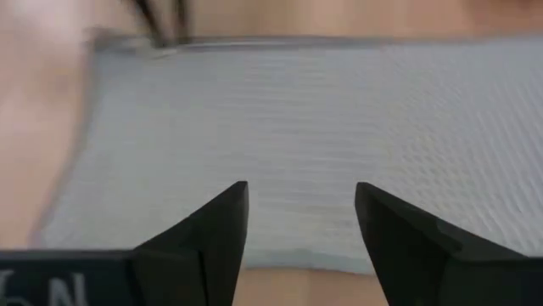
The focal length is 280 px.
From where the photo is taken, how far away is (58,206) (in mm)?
183

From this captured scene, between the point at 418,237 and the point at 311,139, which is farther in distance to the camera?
the point at 311,139

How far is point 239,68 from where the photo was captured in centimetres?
22.2

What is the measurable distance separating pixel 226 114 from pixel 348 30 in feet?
0.418

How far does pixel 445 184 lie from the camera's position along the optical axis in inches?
6.98

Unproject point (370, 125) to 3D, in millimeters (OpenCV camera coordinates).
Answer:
(72, -20, 197)

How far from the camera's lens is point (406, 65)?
0.216m

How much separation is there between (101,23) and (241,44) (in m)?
0.135

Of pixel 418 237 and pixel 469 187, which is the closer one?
pixel 418 237

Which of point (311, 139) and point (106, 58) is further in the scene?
point (106, 58)

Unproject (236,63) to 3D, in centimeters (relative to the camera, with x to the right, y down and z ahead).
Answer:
(-2.7, -7.4, 22.5)

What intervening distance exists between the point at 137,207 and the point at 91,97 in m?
0.104

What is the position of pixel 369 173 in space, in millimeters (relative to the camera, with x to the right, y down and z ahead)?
(66, 13, 182)

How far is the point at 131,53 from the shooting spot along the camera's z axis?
234 millimetres

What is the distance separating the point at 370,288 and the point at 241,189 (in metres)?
0.108

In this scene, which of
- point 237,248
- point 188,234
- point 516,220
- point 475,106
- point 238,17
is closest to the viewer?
point 188,234

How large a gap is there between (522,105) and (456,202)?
0.096m

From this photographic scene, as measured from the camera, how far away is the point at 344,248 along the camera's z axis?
0.539 ft

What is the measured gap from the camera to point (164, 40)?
8.97 inches

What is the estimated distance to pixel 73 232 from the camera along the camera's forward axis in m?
0.176

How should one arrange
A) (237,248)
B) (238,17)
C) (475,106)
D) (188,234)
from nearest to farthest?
1. (188,234)
2. (237,248)
3. (475,106)
4. (238,17)

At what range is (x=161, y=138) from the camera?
0.200 m

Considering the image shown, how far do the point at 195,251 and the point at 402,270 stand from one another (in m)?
0.056
